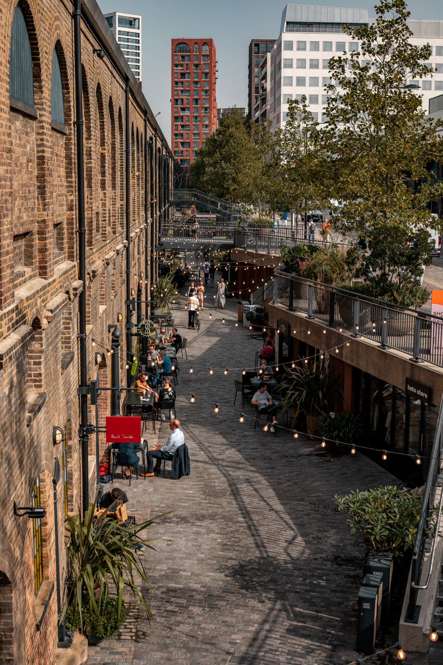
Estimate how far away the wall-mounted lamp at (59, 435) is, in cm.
860.2
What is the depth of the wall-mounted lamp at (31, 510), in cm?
643.8
